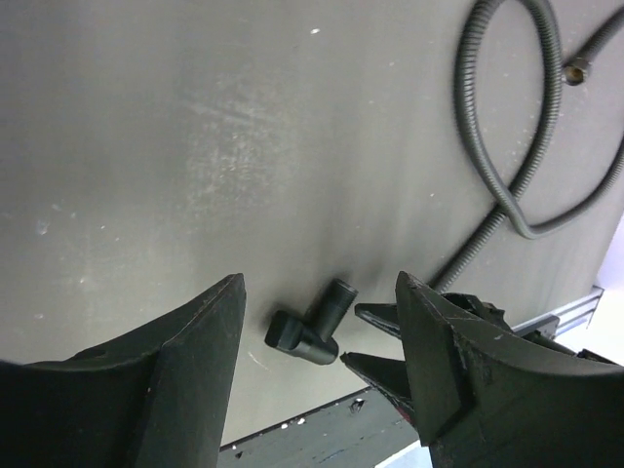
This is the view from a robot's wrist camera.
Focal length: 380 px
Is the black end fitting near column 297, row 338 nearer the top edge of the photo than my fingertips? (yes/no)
No.
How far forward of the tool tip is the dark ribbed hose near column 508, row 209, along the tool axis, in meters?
The approach depth from the fingertips to the dark ribbed hose near column 508, row 209 is about 0.177 m.
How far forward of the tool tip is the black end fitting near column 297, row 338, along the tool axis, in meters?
The approach depth from the fingertips to the black end fitting near column 297, row 338 is about 0.030 m.
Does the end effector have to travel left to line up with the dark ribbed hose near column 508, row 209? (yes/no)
no
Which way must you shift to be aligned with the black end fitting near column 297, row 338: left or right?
In this image, the black end fitting near column 297, row 338 sits on the gripper's left.
